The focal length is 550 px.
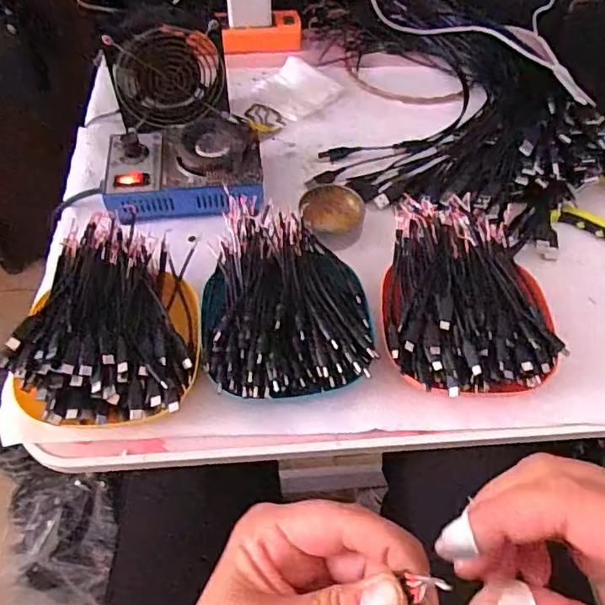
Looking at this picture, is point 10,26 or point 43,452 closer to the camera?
point 43,452

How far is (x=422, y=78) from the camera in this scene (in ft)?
2.239

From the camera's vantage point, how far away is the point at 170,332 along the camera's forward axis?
43.5 cm

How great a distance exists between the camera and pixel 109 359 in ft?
1.318

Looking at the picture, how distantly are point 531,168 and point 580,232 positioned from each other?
7.9 cm

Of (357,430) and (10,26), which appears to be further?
(10,26)

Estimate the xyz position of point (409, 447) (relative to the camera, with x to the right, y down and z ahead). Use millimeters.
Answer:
(82, 111, 423)

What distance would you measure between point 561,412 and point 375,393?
0.147m

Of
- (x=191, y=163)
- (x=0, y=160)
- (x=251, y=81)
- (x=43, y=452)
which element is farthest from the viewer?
(x=0, y=160)

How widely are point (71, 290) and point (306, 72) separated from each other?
16.13 inches

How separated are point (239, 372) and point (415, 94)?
17.03 inches

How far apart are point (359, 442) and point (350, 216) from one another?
8.72 inches

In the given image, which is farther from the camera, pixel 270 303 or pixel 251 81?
pixel 251 81

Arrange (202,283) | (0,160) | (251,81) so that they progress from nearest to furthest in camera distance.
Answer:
1. (202,283)
2. (251,81)
3. (0,160)

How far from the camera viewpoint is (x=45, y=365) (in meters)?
0.388

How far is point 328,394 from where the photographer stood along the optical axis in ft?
1.396

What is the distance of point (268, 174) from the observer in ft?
1.915

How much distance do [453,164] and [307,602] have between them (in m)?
0.468

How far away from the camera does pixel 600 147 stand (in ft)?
1.796

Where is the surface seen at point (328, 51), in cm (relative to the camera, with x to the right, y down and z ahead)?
(3.3, -32.0, 70.5)

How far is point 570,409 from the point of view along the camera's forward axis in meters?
0.439

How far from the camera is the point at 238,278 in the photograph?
1.485 ft

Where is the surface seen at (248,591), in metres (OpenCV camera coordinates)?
(-0.021, 0.111, 0.213)
